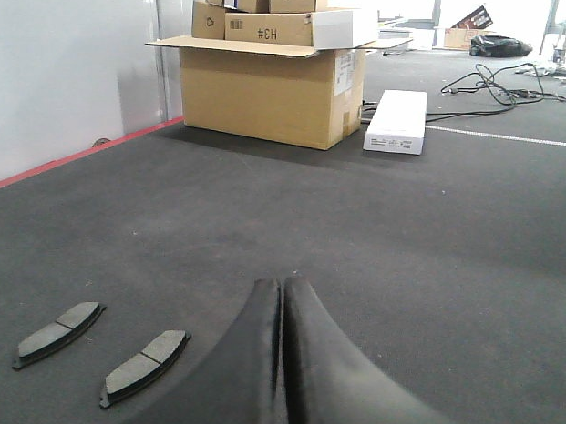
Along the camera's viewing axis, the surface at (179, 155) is 110.0 centimetres out.
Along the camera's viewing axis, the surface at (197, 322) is 55.0 centimetres out.
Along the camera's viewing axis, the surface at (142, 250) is 69.5 centimetres out.
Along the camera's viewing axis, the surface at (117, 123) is 123.6 centimetres out.
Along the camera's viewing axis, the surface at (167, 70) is 137.3 centimetres out.
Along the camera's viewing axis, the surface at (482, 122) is 140.7 centimetres out.
